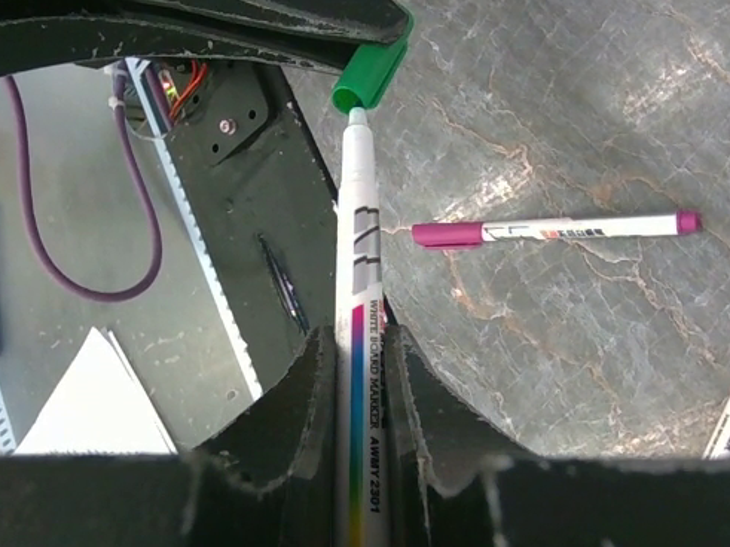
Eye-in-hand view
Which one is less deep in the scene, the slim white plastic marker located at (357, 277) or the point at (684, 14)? The slim white plastic marker located at (357, 277) is nearer the lens.
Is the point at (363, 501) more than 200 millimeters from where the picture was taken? No.
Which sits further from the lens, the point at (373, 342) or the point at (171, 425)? The point at (171, 425) is further.
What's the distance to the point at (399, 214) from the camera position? Its depth is about 370 millimeters.
